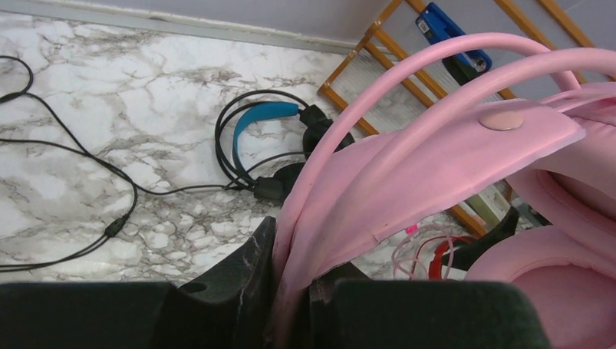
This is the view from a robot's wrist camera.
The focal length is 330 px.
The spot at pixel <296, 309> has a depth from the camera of 0.088 metres.
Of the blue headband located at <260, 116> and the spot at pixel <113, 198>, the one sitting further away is the blue headband located at <260, 116>.
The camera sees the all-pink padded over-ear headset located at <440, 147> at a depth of 0.096 metres.
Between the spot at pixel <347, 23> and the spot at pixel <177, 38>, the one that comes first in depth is the spot at pixel <177, 38>.
